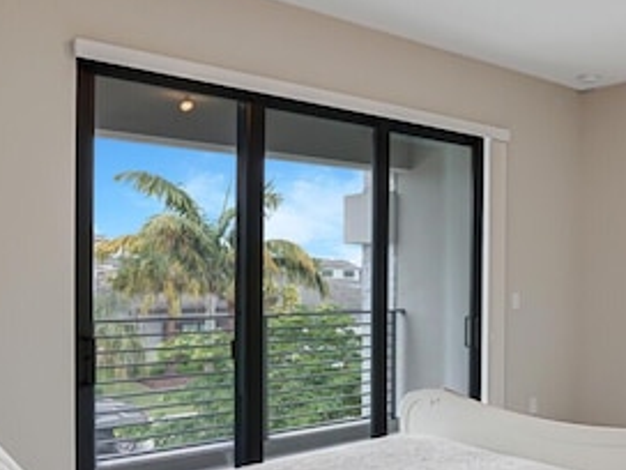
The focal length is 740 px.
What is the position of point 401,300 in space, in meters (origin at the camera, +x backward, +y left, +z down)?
(-4.61, -0.56, 0.41)

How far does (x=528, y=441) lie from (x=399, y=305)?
223 centimetres

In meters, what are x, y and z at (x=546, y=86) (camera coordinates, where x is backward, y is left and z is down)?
(-4.95, -1.61, -1.03)

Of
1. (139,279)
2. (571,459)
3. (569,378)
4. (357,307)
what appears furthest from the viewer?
(569,378)

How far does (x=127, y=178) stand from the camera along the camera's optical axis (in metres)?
3.55

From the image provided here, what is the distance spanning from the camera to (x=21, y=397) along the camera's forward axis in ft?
10.3

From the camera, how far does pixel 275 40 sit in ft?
12.6

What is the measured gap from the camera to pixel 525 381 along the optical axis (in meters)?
4.72

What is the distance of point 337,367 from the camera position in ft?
13.5

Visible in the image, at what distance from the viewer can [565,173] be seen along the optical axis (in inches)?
198

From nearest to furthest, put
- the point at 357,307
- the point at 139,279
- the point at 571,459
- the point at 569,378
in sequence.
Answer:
1. the point at 571,459
2. the point at 139,279
3. the point at 357,307
4. the point at 569,378

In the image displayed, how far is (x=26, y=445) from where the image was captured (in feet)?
10.3

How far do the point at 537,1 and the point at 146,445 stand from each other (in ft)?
9.24

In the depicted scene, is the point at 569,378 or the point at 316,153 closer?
the point at 316,153

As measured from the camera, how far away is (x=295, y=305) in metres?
3.98

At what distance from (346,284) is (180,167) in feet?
3.60

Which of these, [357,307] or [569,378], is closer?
[357,307]

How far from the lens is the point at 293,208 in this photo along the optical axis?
3989 millimetres

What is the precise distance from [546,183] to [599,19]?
57.2 inches

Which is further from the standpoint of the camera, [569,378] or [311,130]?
[569,378]

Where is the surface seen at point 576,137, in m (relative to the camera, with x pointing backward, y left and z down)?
(-5.12, -1.90, -0.72)

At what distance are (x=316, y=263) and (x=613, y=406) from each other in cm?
236

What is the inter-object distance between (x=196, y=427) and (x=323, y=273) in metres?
1.03
